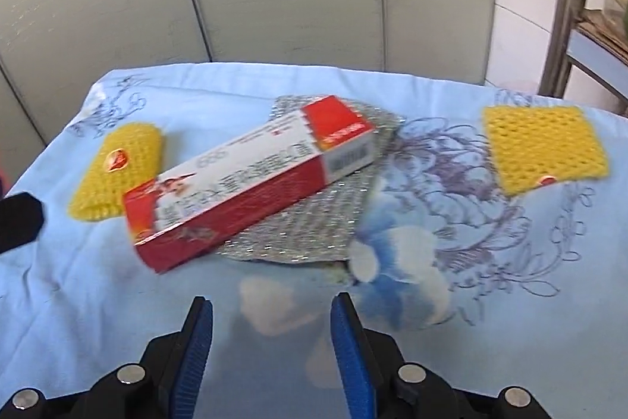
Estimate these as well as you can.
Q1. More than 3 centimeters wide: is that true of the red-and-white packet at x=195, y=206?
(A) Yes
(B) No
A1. A

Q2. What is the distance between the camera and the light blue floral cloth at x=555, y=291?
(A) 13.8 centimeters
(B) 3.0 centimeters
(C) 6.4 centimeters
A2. A

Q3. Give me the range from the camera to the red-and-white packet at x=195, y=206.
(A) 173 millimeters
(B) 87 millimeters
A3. A

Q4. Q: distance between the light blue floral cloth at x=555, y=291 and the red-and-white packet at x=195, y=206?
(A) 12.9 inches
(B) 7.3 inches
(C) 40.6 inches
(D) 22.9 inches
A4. B

